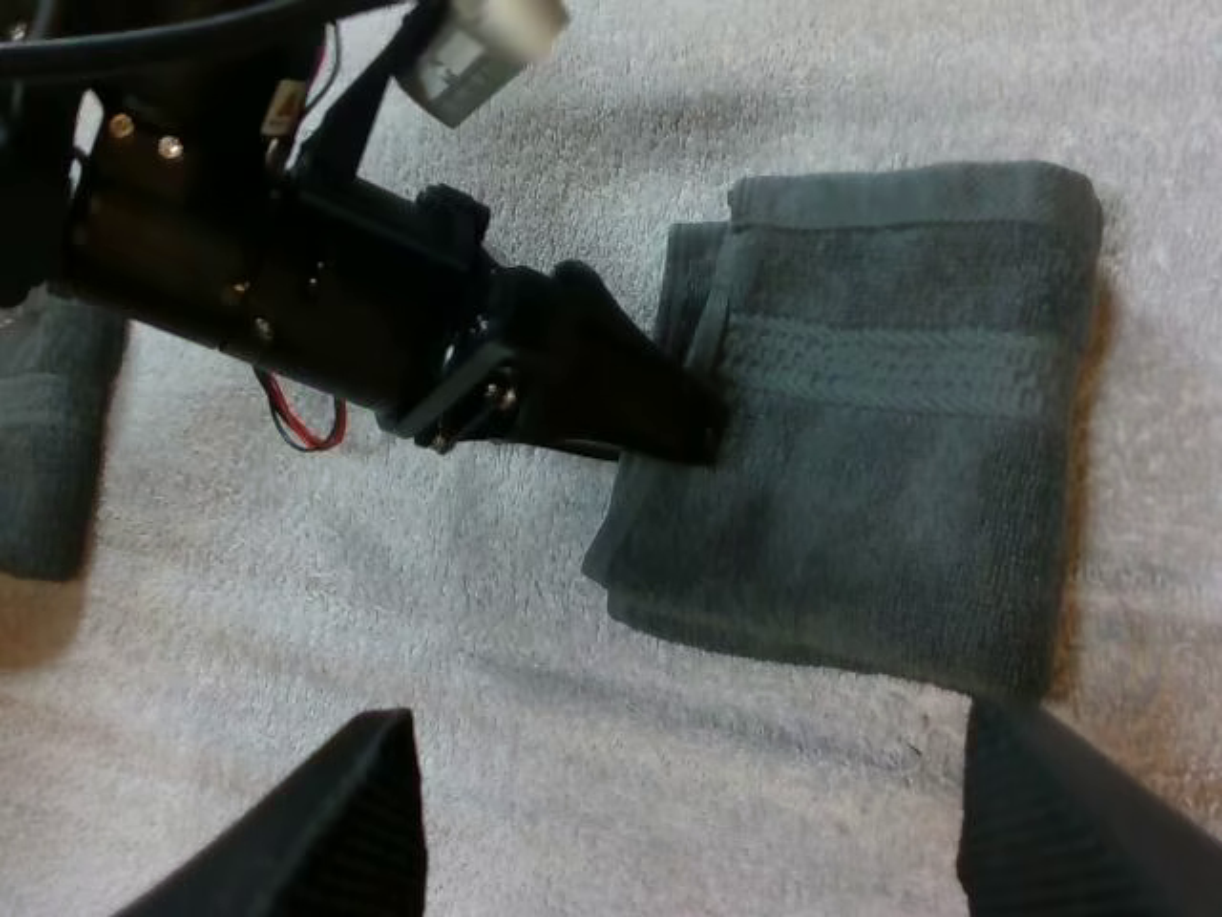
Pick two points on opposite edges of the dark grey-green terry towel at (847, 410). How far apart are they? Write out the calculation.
Real size ~ 16.1 cm
Edges: (811, 664), (881, 174)
Apparent size = sqrt((881 - 811)**2 + (664 - 174)**2) = 495 px
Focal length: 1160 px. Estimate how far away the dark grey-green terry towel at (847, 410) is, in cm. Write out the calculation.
Depth = focal length * real size / apparent size = 1160 * 16.1 / 495 = 37.7 cm
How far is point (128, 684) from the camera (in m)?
0.496
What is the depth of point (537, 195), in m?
0.458
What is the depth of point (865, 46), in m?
0.408
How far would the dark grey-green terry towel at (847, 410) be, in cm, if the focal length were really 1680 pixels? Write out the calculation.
Depth = focal length * real size / apparent size = 1680 * 16.1 / 495 = 54.6 cm
